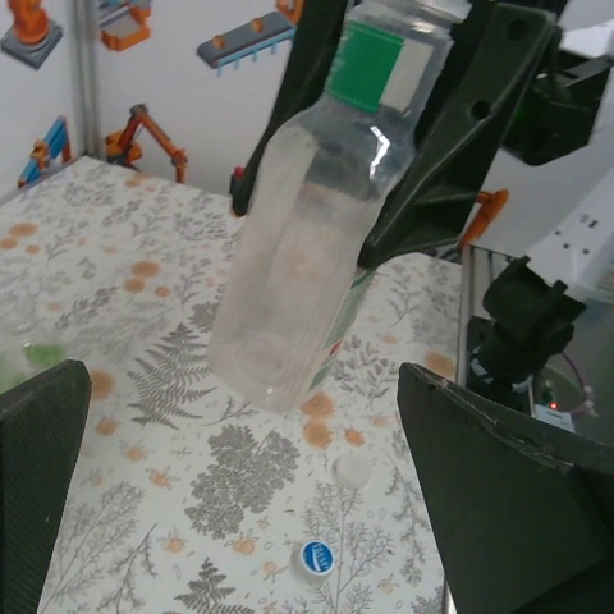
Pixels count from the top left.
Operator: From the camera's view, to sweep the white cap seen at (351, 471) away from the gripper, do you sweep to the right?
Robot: yes
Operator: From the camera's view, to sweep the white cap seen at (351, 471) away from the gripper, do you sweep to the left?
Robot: no
